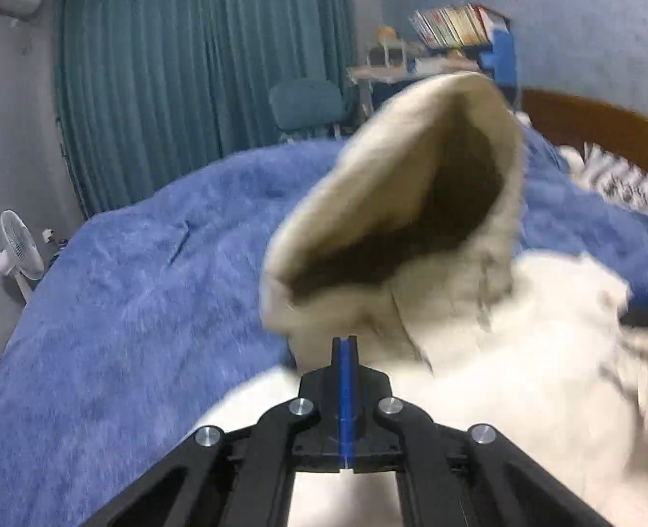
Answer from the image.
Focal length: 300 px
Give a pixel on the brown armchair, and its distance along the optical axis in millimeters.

This image doesn't seem to have a brown armchair in it.

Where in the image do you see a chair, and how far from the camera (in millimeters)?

(x=304, y=102), 1178 mm

